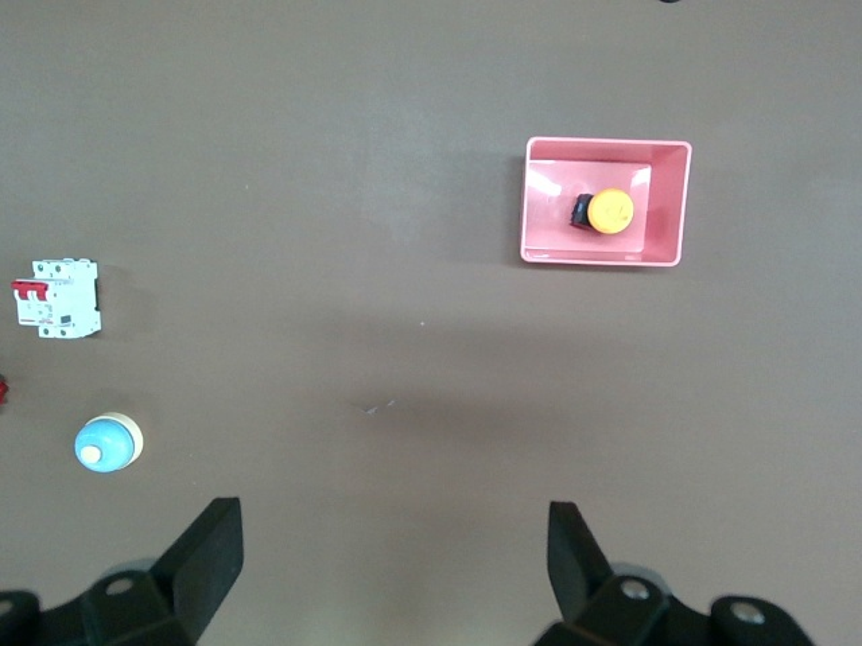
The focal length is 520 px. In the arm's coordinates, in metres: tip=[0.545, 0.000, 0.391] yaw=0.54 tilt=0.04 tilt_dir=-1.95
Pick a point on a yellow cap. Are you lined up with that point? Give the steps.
Yellow cap: at (612, 207)
Going straight down, the gripper lands at: (433, 328)
Error right in the image ≈ 0.157 m
Error up in the image ≈ 0.117 m
Image right, in the arm's axes = (cos(yaw), sin(yaw)) = (cos(0.54), sin(0.54)) = (0.858, 0.514)
Image up, in the arm's axes = (-sin(yaw), cos(yaw)) = (-0.514, 0.858)
Move = error right × image right + error up × image up = 0.157 × (0.858, 0.514) + 0.117 × (-0.514, 0.858) = (0.075, 0.181) m
New position = tip + move = (0.545, 0.000) + (0.075, 0.181) = (0.620, 0.181) m
Distance to move = √(0.075² + 0.181²) = 0.196 m
Lined up (within 0.02 m)? 0.196 ≥ 0.02, so no
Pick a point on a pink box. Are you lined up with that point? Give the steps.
Pink box: at (567, 167)
Going straight down, the gripper lands at: (433, 328)
Error right in the image ≈ 0.136 m
Error up in the image ≈ 0.163 m
Image right, in the arm's axes = (cos(yaw), sin(yaw)) = (cos(0.54), sin(0.54)) = (0.858, 0.514)
Image up, in the arm's axes = (-sin(yaw), cos(yaw)) = (-0.514, 0.858)
Move = error right × image right + error up × image up = 0.136 × (0.858, 0.514) + 0.163 × (-0.514, 0.858) = (0.033, 0.210) m
New position = tip + move = (0.545, 0.000) + (0.033, 0.210) = (0.578, 0.210) m
Distance to move = √(0.033² + 0.210²) = 0.213 m
Lined up (within 0.02 m)? 0.213 ≥ 0.02, so no
